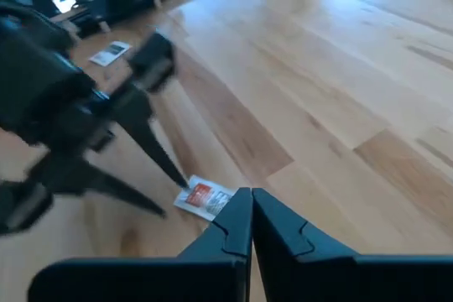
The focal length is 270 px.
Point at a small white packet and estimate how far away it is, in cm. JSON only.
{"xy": [203, 200], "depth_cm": 23.1}
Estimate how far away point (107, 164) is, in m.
0.285
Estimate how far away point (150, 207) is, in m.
0.210
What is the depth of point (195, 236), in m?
0.213
